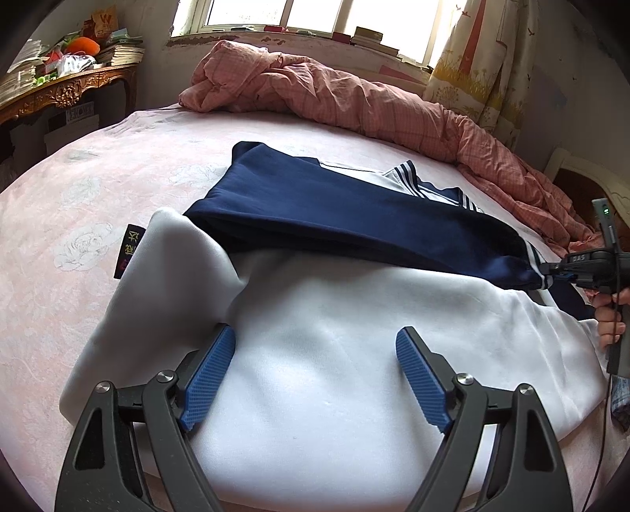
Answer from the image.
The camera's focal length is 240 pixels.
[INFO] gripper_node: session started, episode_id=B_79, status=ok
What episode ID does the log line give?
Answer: The log line gives the episode ID as B_79.
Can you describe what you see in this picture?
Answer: A navy and white garment lies on a bed with a pale floral sheet, with the gripper's blue-padded jaws in front of it, a hand holding another black device at the right, and a cluttered desk and a window behind.
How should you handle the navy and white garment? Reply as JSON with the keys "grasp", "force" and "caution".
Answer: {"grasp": "pinch an edge of the fabric between both jaws", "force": "gentle but firm enough not to slip", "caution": "avoid catching the bed sheet underneath and keep clear of the hand on the right"}
Estimate the camera's range to the white jacket at (335, 374). Report lengths in inches. No need to be exact.
Answer: approximately 4 inches
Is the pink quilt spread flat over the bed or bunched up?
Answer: The pink quilt is bunched up along the far side of the bed.
